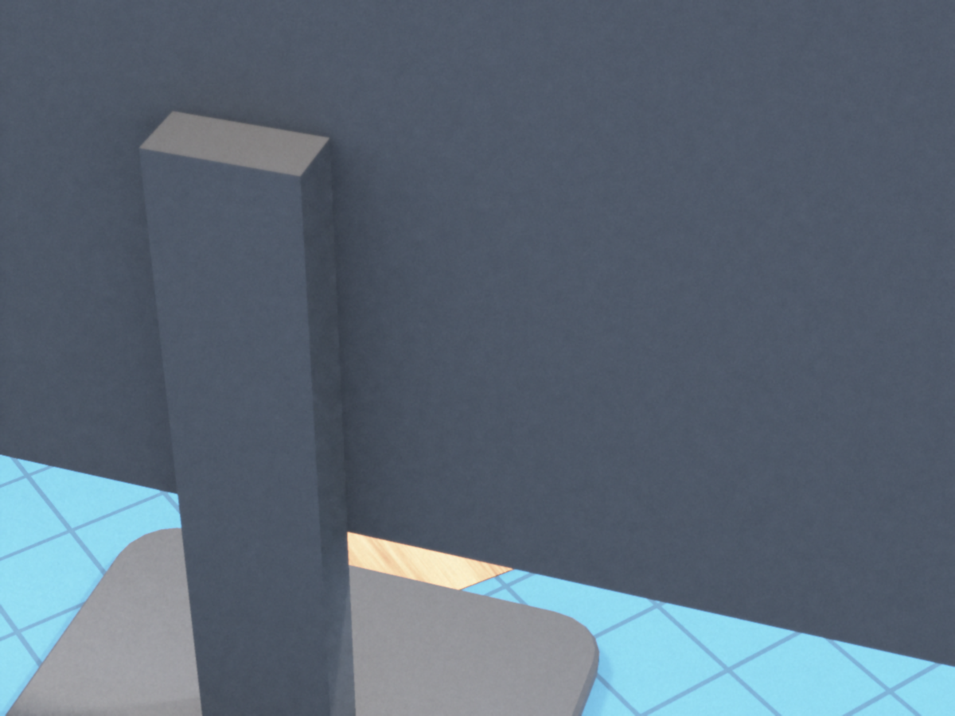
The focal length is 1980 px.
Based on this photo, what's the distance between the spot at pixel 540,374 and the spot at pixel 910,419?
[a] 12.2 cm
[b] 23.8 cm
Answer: [a] 12.2 cm
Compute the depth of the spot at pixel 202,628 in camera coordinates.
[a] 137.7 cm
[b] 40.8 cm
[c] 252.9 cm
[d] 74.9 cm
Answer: [d] 74.9 cm
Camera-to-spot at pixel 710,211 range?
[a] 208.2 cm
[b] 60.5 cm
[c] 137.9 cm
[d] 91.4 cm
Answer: [b] 60.5 cm
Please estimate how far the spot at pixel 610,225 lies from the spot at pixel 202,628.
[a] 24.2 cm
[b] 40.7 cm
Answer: [a] 24.2 cm
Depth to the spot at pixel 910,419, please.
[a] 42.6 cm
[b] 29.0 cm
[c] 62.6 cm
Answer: [c] 62.6 cm
